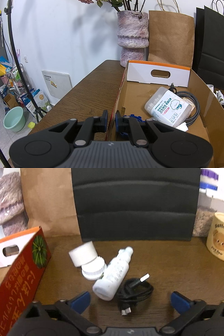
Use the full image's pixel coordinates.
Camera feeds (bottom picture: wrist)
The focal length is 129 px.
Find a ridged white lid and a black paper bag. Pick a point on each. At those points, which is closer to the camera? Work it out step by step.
Ridged white lid: at (93, 269), depth ≈ 18.8 cm
Black paper bag: at (135, 189), depth ≈ 21.7 cm
Depths: 18.8 < 21.7
Closer: ridged white lid
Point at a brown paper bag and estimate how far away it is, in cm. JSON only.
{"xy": [48, 194], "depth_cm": 24.7}
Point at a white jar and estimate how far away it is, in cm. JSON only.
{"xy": [82, 254], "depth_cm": 19.1}
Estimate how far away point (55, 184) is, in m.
0.234
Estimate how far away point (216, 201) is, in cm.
22.0
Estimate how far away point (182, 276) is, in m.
0.193
